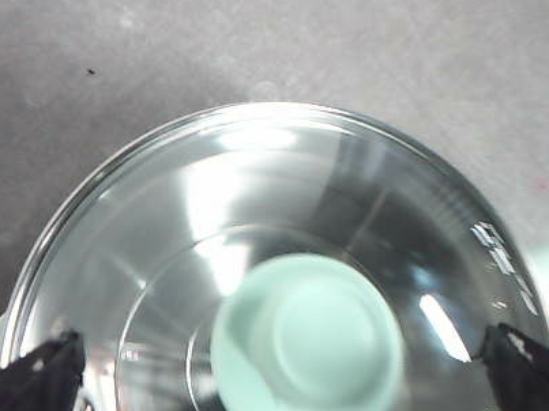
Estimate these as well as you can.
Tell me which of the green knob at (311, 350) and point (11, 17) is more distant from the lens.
Point (11, 17) sits farther back.

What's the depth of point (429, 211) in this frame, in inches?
Roughly 8.0 in from the viewpoint.

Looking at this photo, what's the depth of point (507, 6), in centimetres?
It's roughly 40.6 cm from the lens.

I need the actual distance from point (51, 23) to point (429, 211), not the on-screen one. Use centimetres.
My estimate is 26.1 cm.

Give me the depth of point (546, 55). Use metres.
About 0.397 m from the camera.

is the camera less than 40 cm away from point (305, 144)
yes

